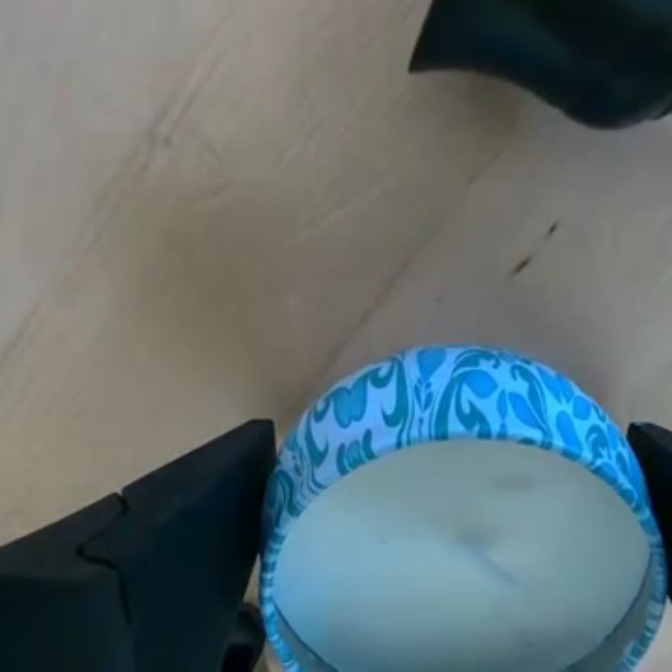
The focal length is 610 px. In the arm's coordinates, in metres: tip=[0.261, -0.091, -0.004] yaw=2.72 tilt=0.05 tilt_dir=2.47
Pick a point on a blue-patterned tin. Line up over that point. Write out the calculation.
Blue-patterned tin: at (463, 514)
Spot straight below the gripper: (447, 447)
Offset right in the picture ≈ 0.000 m
Offset up in the picture ≈ -0.002 m
Picture right, in the arm's axes = (cos(yaw), sin(yaw)) = (cos(2.72), sin(2.72)) = (-0.912, 0.409)
Picture up, in the arm's axes = (-sin(yaw), cos(yaw)) = (-0.409, -0.912)
Move = offset right · picture right + offset up · picture up = 0.000 · (-0.912, 0.409) + (-0.002) · (-0.409, -0.912) = (0.001, 0.002) m
New position = tip + move = (0.261, -0.091) + (0.001, 0.002) = (0.262, -0.089) m
Distance to move = √(0.001² + 0.002²) = 0.002 m
Lined up before the move (within 0.02 m)? 0.002 < 0.02, so yes
